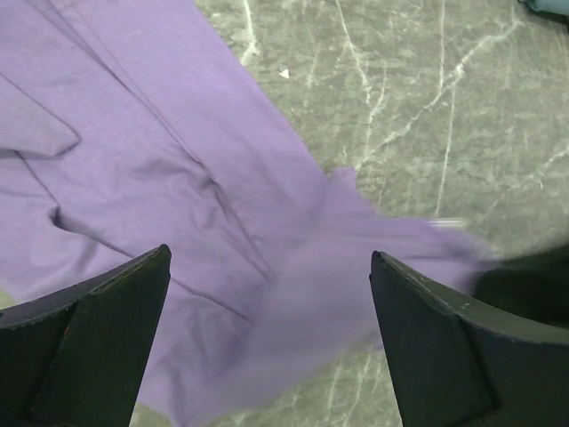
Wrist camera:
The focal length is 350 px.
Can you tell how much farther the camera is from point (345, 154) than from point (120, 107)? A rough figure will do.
6 centimeters.
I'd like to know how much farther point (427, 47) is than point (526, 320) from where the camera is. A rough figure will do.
34 centimeters.
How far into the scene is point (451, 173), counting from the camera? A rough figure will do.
41 centimeters.
